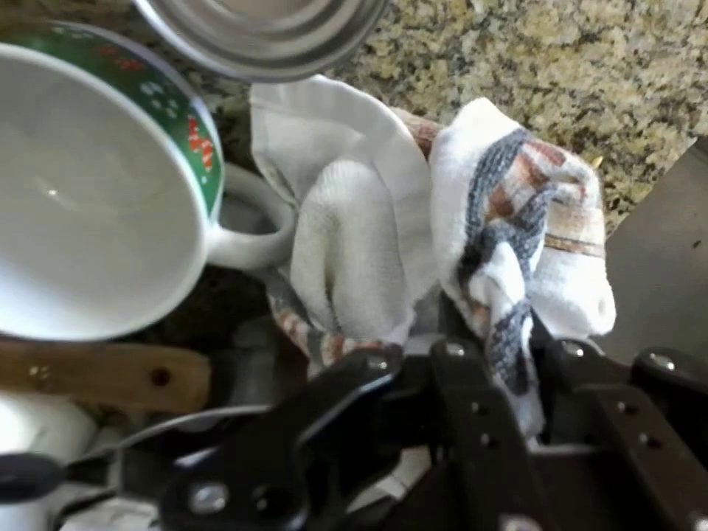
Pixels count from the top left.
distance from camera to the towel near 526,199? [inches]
6 in
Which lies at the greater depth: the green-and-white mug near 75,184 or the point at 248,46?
the green-and-white mug near 75,184
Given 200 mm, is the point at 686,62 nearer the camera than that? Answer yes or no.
no
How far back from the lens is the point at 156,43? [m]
0.26 m
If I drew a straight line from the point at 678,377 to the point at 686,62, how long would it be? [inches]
9 in
